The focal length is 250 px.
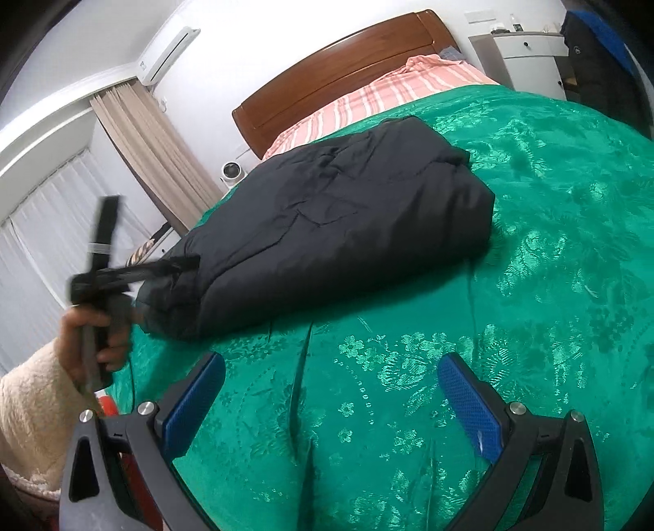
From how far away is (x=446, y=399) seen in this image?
0.094 metres

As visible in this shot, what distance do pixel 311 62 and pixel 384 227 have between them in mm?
2050

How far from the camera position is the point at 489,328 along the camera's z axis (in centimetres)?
10.5

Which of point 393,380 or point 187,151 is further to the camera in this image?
point 187,151

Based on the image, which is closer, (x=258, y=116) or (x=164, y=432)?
(x=164, y=432)

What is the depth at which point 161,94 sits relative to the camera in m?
1.818

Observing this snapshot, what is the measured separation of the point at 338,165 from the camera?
19.6 centimetres

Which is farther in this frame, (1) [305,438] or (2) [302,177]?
(2) [302,177]

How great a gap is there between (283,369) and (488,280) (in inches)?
5.40

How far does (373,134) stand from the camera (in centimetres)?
18.8

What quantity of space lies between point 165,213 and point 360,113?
2147mm

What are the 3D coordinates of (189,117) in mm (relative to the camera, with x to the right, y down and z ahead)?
(-1479, -1671, 2028)

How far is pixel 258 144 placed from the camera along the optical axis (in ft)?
6.734

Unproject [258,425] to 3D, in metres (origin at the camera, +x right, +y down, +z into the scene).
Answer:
(-0.043, 0.093, 0.133)

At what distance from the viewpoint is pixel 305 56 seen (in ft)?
4.686

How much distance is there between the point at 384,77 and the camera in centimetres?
125.6

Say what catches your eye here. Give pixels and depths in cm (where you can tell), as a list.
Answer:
- bedspread (531, 286): 10.4 cm
- striped pink pillow (388, 94): 116.8 cm
- jacket (348, 229): 14.4 cm
- white cabinet (527, 57)
- wooden headboard (339, 70): 140.4 cm
- hanging dark coat (597, 53)

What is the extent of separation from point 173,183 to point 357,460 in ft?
9.395
